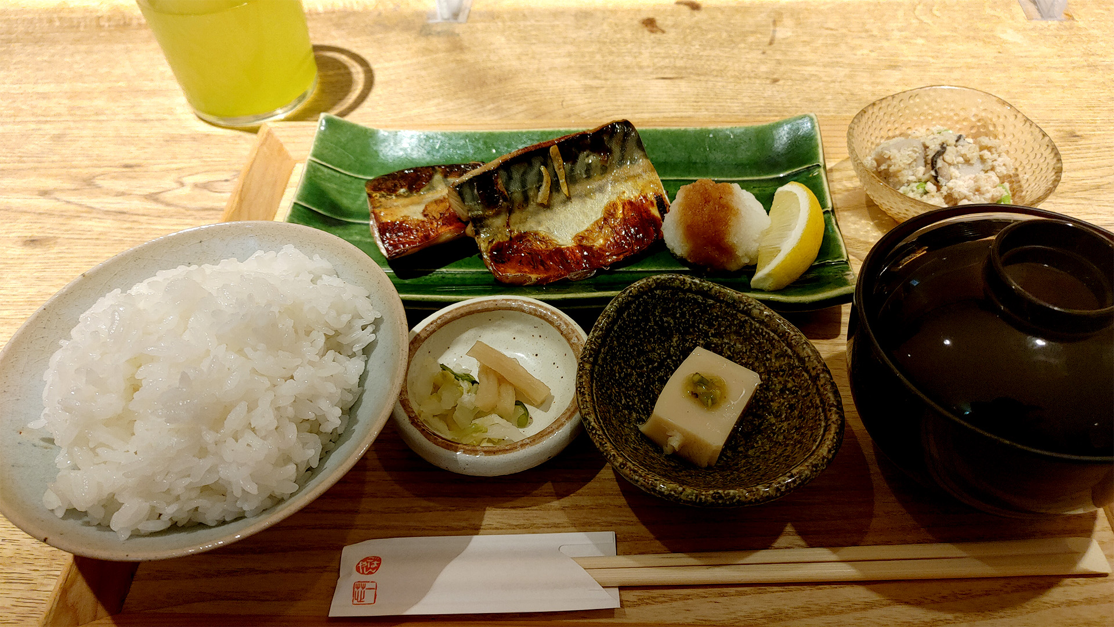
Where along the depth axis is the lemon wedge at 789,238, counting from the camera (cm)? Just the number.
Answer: 33.1
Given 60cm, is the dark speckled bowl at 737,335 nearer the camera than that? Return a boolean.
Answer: true
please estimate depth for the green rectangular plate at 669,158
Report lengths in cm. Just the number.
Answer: 40.4
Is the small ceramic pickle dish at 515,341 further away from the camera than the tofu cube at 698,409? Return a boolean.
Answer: true
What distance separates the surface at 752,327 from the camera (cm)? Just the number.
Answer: 28.2
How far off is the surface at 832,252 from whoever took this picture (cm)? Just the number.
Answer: 34.1
